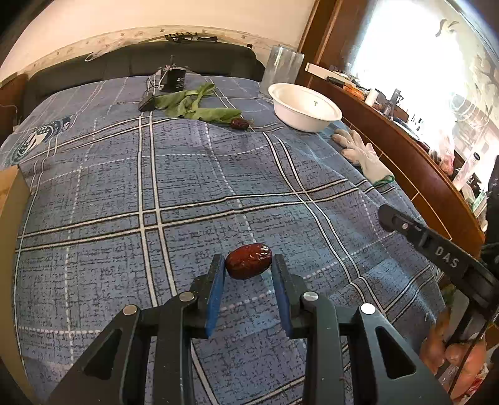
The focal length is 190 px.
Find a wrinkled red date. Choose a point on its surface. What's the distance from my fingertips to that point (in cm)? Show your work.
Where the fingertips would meet: at (248, 259), depth ≈ 13.1 cm
Wrinkled red date: at (248, 260), depth ≈ 11.5 cm
Ahead = object depth − fingertip depth = 11.5 − 13.1 = -1.6 cm
Right of the fingertips ≈ 0.0 cm
Down from the fingertips ≈ -0.3 cm
Straight-line distance = √(ahead² + right² + down²) = √((-1.6)² + 0.0² + (-0.3)²) = 1.6 cm
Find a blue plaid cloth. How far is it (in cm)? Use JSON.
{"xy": [136, 198], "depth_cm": 14.6}
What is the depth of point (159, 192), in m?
0.158
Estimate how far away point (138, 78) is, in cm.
37.8
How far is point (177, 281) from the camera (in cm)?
11.6
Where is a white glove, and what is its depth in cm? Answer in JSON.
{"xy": [361, 155], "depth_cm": 28.4}
